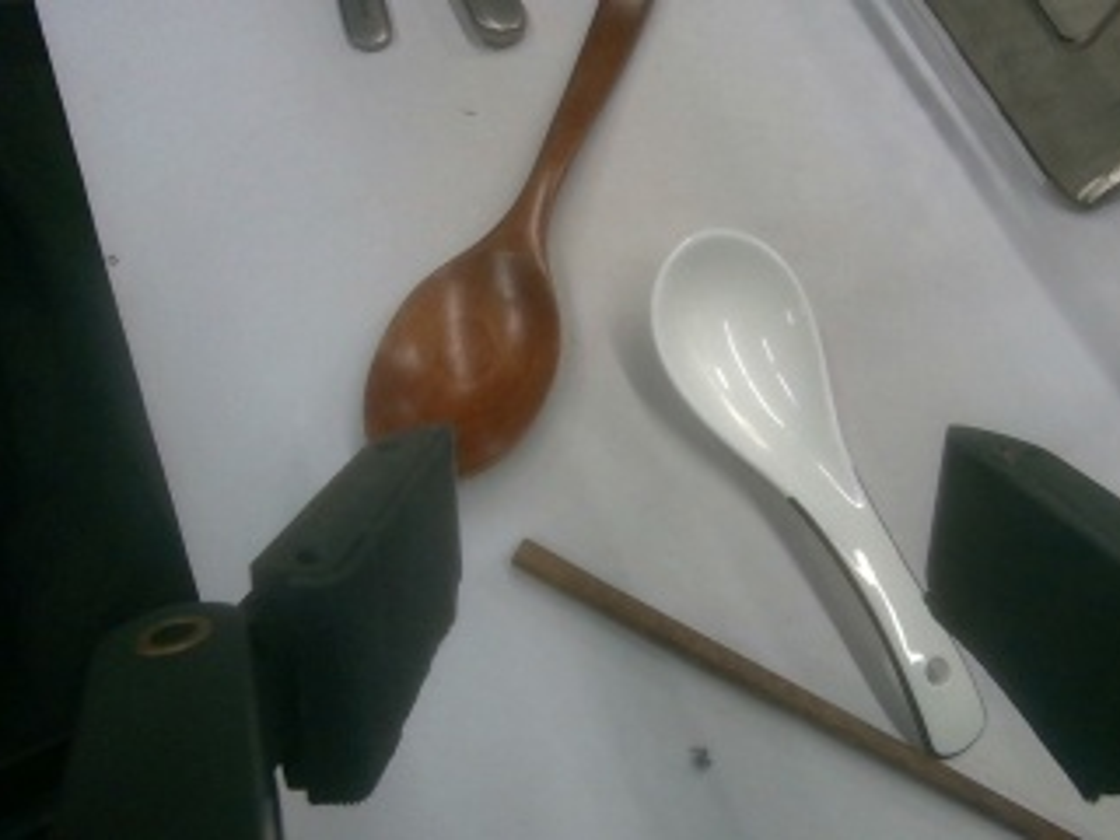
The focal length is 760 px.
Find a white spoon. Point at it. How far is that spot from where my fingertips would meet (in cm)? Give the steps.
Where the fingertips would meet: at (685, 464), depth ≈ 11.2 cm
White spoon: at (736, 341), depth ≈ 18.9 cm
Ahead = object depth − fingertip depth = 18.9 − 11.2 = 7.7 cm
Right of the fingertips ≈ 1.9 cm
Down from the fingertips ≈ -2.6 cm
Total distance = √(ahead² + right² + down²) = √(7.7² + 1.9² + (-2.6)²) = 8.3 cm
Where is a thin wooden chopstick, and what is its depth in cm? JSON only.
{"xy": [537, 558], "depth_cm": 17.3}
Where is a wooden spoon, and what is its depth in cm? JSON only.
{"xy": [463, 365], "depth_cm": 17.1}
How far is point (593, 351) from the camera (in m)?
0.198
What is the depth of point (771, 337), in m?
0.191
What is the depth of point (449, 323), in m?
0.176
